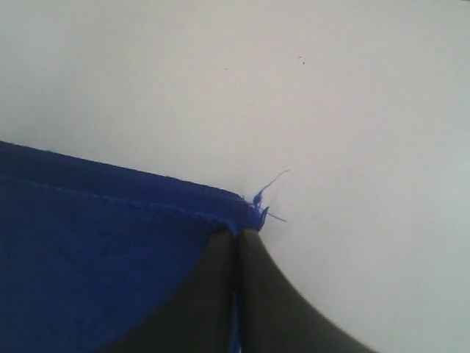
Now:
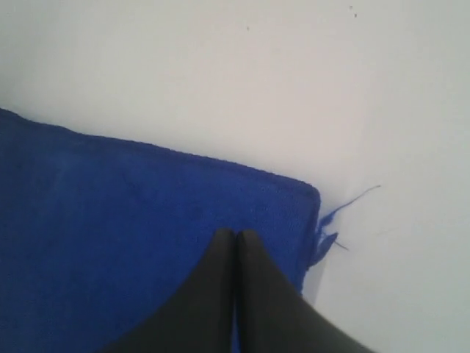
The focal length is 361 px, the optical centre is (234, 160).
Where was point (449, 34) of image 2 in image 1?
[365, 84]
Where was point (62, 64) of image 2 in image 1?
[85, 95]
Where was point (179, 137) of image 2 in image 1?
[176, 150]
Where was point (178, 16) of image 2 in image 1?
[176, 64]
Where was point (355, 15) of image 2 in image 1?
[303, 70]
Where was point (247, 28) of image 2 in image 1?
[227, 75]
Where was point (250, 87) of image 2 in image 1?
[229, 116]
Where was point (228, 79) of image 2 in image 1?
[213, 110]
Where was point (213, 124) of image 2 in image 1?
[202, 141]
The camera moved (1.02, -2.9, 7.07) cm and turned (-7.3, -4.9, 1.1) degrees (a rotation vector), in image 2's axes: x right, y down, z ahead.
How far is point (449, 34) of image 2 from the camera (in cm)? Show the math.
Match in image 1: (365, 84)
Lens distortion: small
With the camera's turn undone = (365, 84) rotated by (7.3, 4.9, -1.1) degrees = (405, 28)
Parallax in x = 405 - 449 = -44 px
Pixels from centre = 405 - 234 = 171 px
Depth = (focal length · move right - pixels from centre · move ahead) / parallax = (361 · 1.02 - 171 · 7.07) / (-44) = (368.22 - 1208.97) / (-44) = -840.75 / (-44) = 19.1 cm
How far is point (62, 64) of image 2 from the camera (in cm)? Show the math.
Match in image 1: (85, 95)
Lens distortion: small
With the camera's turn undone = (85, 95) rotated by (7.3, 4.9, -1.1) degrees = (114, 52)
Parallax in x = 114 - 62 = 52 px
Pixels from centre = 114 - 234 = -120 px
Depth = (focal length · move right - pixels from centre · move ahead) / parallax = (361 · 1.02 - (-120) · 7.07) / 52 = (368.22 - (-848.4)) / 52 = 1216.62 / 52 = 23.4 cm
